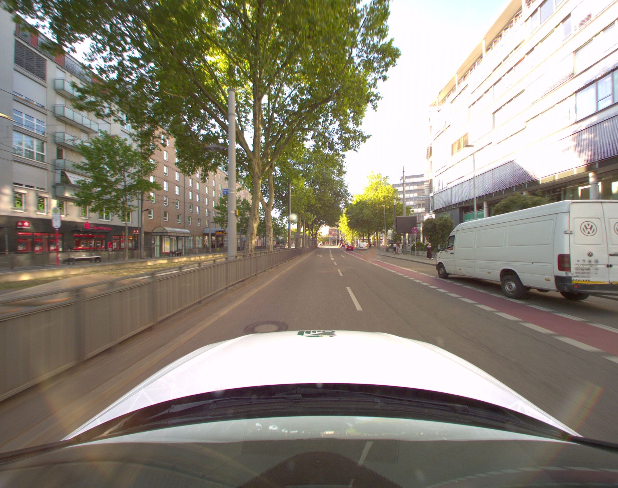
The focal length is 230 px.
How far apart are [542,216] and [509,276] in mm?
1894

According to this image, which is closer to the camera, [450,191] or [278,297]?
[278,297]

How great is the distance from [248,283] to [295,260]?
1197 cm

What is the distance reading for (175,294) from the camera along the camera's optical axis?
4.31m

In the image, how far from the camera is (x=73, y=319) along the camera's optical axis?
255cm

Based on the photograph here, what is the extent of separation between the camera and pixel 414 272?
13.1m

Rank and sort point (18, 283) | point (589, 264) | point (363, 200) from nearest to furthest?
point (589, 264), point (18, 283), point (363, 200)

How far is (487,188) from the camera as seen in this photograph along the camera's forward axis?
27.0 m

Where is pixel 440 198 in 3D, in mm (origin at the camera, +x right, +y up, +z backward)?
(20712, 7173, -37750)

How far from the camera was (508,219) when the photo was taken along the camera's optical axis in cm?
708

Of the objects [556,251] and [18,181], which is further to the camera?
[18,181]

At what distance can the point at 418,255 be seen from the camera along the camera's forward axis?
27.6 metres

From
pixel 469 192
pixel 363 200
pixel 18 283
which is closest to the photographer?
pixel 18 283

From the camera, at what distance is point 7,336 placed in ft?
6.65

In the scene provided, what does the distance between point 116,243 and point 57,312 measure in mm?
38508

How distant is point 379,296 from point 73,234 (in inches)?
1391

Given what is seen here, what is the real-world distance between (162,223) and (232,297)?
43127mm

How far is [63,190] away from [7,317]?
1321 inches

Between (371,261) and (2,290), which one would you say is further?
(371,261)

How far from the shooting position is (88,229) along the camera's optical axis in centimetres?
2717

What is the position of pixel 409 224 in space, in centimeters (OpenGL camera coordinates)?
(1206, 227, -2917)

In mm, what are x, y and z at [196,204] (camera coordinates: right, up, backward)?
(-26710, 8544, -52842)

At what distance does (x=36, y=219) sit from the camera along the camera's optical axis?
23.0 meters
